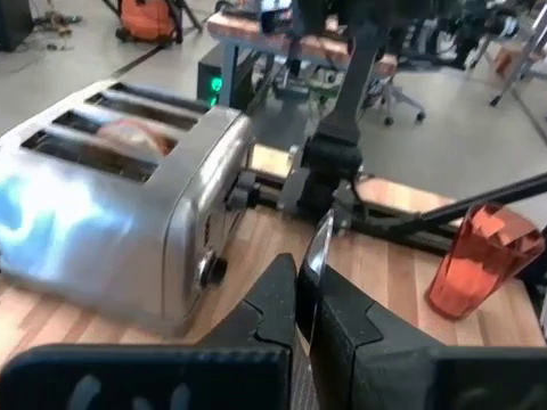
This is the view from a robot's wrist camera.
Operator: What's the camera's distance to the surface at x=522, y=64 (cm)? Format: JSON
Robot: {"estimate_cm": 377.1}
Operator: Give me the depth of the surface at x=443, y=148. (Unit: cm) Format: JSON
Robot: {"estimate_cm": 288.6}
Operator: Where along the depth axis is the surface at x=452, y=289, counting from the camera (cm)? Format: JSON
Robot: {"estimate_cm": 49.9}
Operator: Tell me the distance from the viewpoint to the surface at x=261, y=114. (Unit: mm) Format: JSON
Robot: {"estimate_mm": 2583}
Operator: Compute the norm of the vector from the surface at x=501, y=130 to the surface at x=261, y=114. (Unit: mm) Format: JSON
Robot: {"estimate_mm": 2277}
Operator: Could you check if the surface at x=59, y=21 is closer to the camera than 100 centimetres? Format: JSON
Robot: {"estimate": false}
